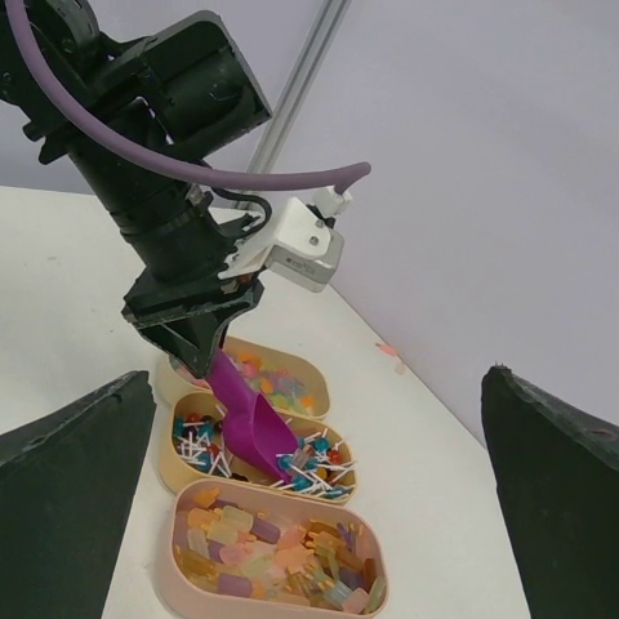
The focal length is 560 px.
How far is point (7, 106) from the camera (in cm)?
73.1
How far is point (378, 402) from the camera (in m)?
0.75
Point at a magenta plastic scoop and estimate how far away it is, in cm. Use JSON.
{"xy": [261, 439], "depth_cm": 50.7}
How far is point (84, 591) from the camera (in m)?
0.10
